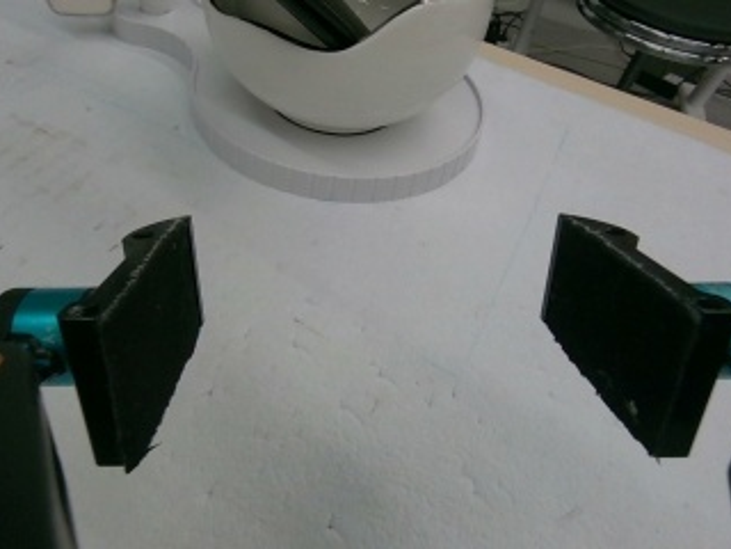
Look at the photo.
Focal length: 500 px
> Can you tell me whether the bowl at 352,78 or the point at 695,74 is closer to the camera? Return JSON.
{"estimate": "bowl at 352,78"}
> Checking: how far is the point at 631,236 from my camera right now? I need it in centimeters. Return JSON.
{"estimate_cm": 10.1}
> How far from the camera would you say the point at 565,401 is? I need it in centimeters. Return JSON.
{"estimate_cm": 19.0}
> Please tell me the depth of the point at 652,209 as seen from the camera. I need it in centimeters. Return JSON.
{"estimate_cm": 27.6}
> Estimate the camera's range to the point at 279,293. I need it in centimeters. Return JSON.
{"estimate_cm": 20.0}
> The point at 190,106 — depth? I need it in centimeters. Return JSON.
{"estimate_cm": 26.2}
> Length of the straight line joining the point at 652,209 and the bowl at 352,78? I need it in centimeters. Return JSON.
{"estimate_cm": 18.1}
> Depth estimate for the point at 5,371, please. I need it in centimeters. Return JSON.
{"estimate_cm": 6.0}
